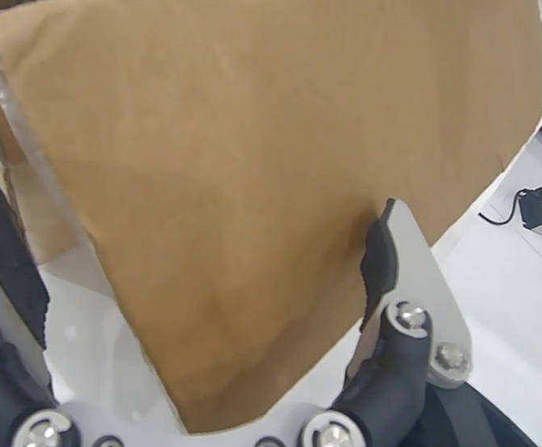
Query: Estimate how far the spot at pixel (x=281, y=141) lies from the spot at pixel (x=333, y=147) in the physical scene. Answer in a sentence.
Result: The spot at pixel (x=333, y=147) and the spot at pixel (x=281, y=141) sit about 0.9 in from each other.
Query: Estimate how far the spot at pixel (x=290, y=75) lies from the spot at pixel (x=435, y=397) in the physical scene. Answer in a sentence.
Result: The spot at pixel (x=435, y=397) and the spot at pixel (x=290, y=75) sit about 3.2 in from each other.
Query: Estimate how far the spot at pixel (x=26, y=29) lies from the spot at pixel (x=367, y=365) in the physical scene. Answer in a sentence.
Result: The spot at pixel (x=367, y=365) and the spot at pixel (x=26, y=29) sit about 3.6 in from each other.
Query: Depth to the spot at pixel (x=281, y=141), please. Answer in a sentence.
Result: The z-distance from the camera to the spot at pixel (x=281, y=141) is 4.2 in.
Query: Looking from the camera, how much further away is the spot at pixel (x=359, y=234) than the spot at pixel (x=367, y=365)? Answer in a sentence.
Result: The spot at pixel (x=359, y=234) is farther from the camera than the spot at pixel (x=367, y=365) by 2.1 in.
